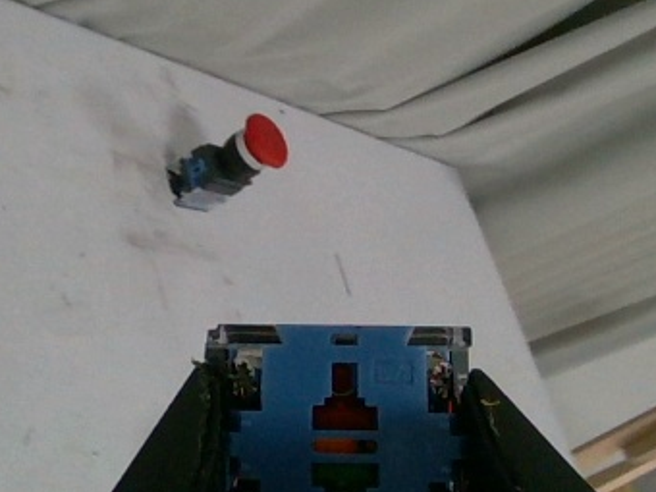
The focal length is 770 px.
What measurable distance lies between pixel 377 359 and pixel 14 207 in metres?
0.335

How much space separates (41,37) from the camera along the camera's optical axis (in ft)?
1.481

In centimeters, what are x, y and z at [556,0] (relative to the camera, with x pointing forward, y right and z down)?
(60.4, 17.7, -19.1)

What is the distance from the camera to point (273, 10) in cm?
51.6

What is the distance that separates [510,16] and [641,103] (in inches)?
11.98

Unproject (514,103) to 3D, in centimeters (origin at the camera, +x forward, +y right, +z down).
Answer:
(77.9, 18.4, -14.3)

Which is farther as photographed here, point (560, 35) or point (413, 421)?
point (560, 35)

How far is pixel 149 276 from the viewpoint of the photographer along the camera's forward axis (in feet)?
1.476

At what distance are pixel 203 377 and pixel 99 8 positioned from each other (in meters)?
0.427

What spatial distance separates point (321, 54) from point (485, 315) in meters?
0.396

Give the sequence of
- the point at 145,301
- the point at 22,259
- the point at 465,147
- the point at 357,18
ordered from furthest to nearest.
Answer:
the point at 465,147, the point at 357,18, the point at 145,301, the point at 22,259

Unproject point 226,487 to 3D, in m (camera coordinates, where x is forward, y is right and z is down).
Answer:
(0.091, -0.012, 0.028)

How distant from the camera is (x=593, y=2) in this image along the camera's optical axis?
2.128 feet

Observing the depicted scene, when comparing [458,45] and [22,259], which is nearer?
[22,259]

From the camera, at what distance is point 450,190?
954mm

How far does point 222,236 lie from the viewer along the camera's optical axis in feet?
1.729

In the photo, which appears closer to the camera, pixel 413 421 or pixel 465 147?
pixel 413 421

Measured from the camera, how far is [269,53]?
0.579m

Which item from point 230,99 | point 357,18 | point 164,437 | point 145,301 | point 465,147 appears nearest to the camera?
point 164,437

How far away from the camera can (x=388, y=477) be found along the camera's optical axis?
0.093 meters

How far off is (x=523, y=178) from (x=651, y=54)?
27.4 cm

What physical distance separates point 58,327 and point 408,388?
1.045ft

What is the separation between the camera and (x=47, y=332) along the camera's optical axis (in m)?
0.370
